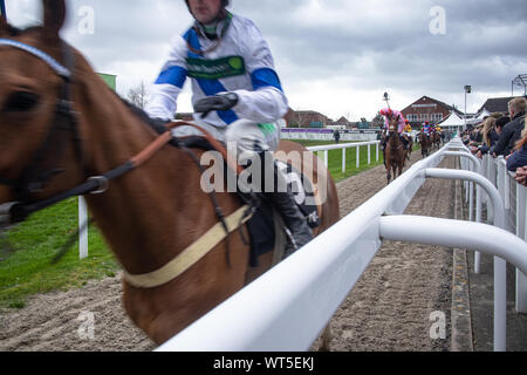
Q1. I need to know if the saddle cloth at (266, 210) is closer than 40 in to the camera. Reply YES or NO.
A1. NO

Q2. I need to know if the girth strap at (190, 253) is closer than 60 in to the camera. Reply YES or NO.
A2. NO

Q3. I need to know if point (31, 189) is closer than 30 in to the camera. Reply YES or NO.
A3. NO

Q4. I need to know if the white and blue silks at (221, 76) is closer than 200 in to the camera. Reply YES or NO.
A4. YES

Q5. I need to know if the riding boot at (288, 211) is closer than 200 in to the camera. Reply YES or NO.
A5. YES

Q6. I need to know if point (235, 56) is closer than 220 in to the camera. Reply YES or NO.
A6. YES

